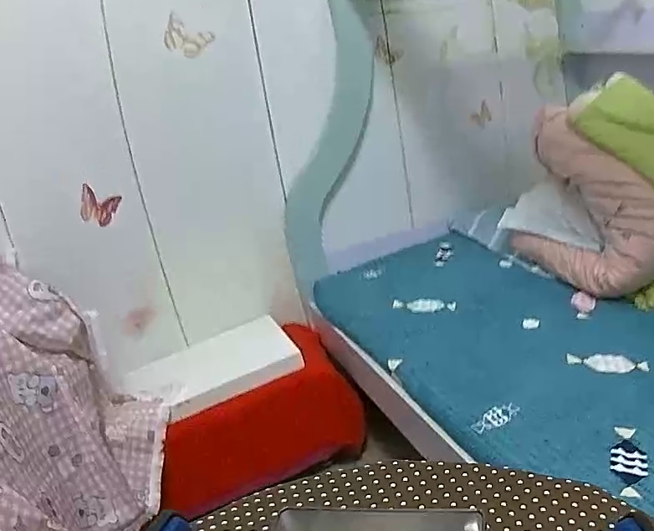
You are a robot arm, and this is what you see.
Please identify which of the point at (325, 150) and the point at (469, 303) is nearest the camera. the point at (469, 303)
Please identify which of the point at (247, 48) and the point at (466, 49) is nearest the camera. the point at (247, 48)
Please identify which of the point at (570, 133) and the point at (455, 375) is nearest the camera. the point at (455, 375)
Give me the depth of the point at (51, 250). Round it. around 1.3 metres
